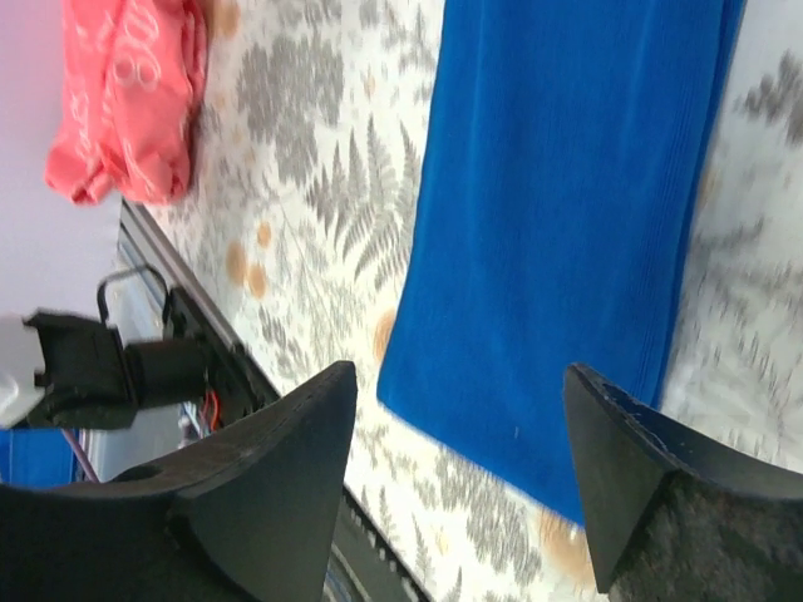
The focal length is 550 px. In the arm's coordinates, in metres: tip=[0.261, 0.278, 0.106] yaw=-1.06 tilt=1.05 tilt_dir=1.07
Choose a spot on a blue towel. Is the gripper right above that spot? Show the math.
Blue towel: at (580, 80)
Where the gripper would land: (623, 341)
Gap right in the picture ≈ -0.019 m
Gap up in the picture ≈ 0.108 m
Picture right, in the arm's axes = (cos(yaw), sin(yaw)) = (cos(-1.06), sin(-1.06)) = (0.489, -0.872)
Picture up, in the arm's axes = (-sin(yaw), cos(yaw)) = (0.872, 0.489)
Move = gap right × picture right + gap up × picture up = -0.019 × (0.489, -0.872) + 0.108 × (0.872, 0.489) = (0.085, 0.069) m
New position = tip + move = (0.261, 0.278) + (0.085, 0.069) = (0.346, 0.347) m
Length of the move = √(0.085² + 0.069²) = 0.109 m
Lined up (within 0.02 m)? 0.109 ≥ 0.02, so no
